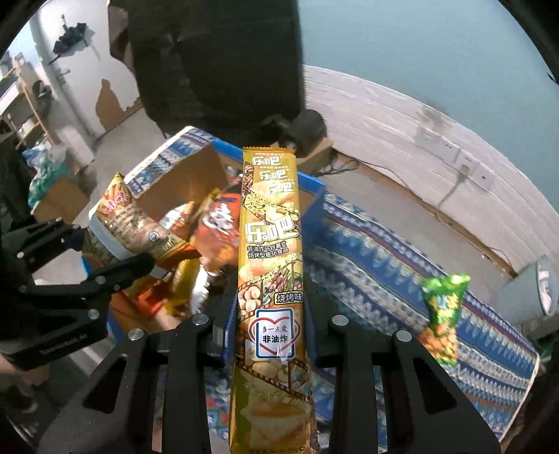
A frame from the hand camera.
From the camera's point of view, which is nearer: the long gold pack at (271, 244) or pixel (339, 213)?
the long gold pack at (271, 244)
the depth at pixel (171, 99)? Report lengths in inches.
~21.4in
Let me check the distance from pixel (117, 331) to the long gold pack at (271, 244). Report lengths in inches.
~8.2in
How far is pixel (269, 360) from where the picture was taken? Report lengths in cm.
~8.2cm
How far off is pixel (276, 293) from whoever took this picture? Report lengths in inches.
~3.8in
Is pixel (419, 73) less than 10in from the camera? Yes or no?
no
